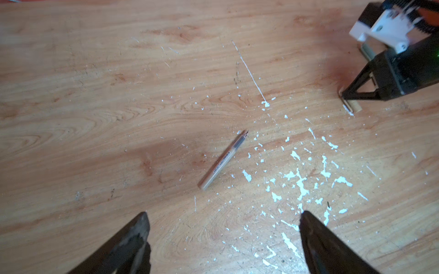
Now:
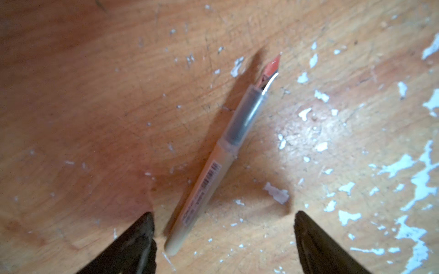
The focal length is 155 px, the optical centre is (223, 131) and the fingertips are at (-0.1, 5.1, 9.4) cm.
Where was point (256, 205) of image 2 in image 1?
[239, 179]
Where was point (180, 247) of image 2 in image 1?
[203, 193]
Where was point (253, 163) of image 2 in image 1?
[239, 160]
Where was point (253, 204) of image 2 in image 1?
[237, 178]
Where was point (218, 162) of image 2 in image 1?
[230, 151]
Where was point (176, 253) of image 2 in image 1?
[200, 197]
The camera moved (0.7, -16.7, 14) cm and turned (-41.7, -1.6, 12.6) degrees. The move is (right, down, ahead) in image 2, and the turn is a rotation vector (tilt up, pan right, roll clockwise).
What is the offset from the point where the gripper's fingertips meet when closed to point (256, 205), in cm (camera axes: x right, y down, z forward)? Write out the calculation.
Same point in image 1: (239, 179)
Lens distortion: small
With the camera's turn undone = (239, 179) rotated by (41.7, 1.6, -12.6) degrees = (242, 56)
Shift in y = 56 - 205 = -149 px
Pixels from centre = 56 - 131 = -75 px
Depth = (focal length * move down - pixels from centre * move ahead) / shift = (155 * (-16.7) - (-75) * 14) / (-149) = (-2588.5 - (-1050)) / (-149) = -1538.5 / (-149) = 10.3 cm
Right of the camera ≈ 2.2 cm
Down from the camera ≈ 4.6 cm
From the fingertips = (right, down, depth) - fingertips = (2.2, 4.6, 10.3) - (-0.1, 5.1, 9.4) = (2.3, -0.5, 0.9) cm
If I closed now, would that point be between the fingertips? maybe
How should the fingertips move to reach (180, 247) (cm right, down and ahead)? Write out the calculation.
Same point in image 1: (203, 193)
Lens distortion: small
With the camera's turn undone = (203, 193) rotated by (41.7, 1.6, -12.6) degrees = (209, 78)
Shift in y = 78 - 247 = -169 px
Pixels from centre = 78 - 131 = -53 px
Depth = (focal length * move down - pixels from centre * move ahead) / shift = (155 * (-16.7) - (-53) * 14) / (-169) = (-2588.5 - (-742)) / (-169) = -1846.5 / (-169) = 10.9 cm
Right of the camera ≈ -3.0 cm
Down from the camera ≈ 7.7 cm
From the fingertips = (right, down, depth) - fingertips = (-3.0, 7.7, 10.9) - (-0.1, 5.1, 9.4) = (-2.9, 2.6, 1.5) cm
If I closed now, would that point be between the fingertips? no
